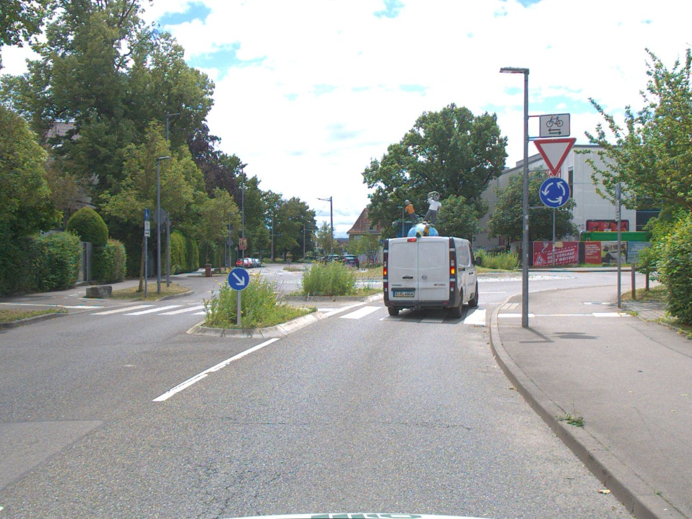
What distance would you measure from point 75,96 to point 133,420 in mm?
45661

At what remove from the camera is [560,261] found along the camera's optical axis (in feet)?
185

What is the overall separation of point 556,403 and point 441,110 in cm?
6821

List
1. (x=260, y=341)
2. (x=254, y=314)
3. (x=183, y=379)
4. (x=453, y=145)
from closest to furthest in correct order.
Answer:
(x=183, y=379), (x=260, y=341), (x=254, y=314), (x=453, y=145)

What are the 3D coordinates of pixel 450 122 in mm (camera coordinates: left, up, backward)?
(-10876, 13581, -72566)

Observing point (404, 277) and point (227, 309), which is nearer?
point (227, 309)

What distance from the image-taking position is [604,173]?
20990 mm

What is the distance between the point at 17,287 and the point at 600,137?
2025 centimetres

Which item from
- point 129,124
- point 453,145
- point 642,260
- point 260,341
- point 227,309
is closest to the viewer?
point 260,341

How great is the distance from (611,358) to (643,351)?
918 mm

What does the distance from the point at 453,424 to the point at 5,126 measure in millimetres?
13938

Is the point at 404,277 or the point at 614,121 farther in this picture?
the point at 614,121

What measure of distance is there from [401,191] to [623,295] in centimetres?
5300

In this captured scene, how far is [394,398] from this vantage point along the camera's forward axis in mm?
7644

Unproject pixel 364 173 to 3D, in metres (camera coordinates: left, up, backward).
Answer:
(-1.98, 8.87, -75.49)

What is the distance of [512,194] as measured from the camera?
2254 inches

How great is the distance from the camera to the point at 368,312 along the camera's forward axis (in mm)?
18359

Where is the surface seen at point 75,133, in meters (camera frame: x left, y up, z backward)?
(20.15, 8.91, -51.53)

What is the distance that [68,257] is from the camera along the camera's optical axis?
29.7 m

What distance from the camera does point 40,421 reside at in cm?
629

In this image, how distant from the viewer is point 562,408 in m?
6.81

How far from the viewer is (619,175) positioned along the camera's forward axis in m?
20.9

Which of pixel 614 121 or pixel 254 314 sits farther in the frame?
pixel 614 121
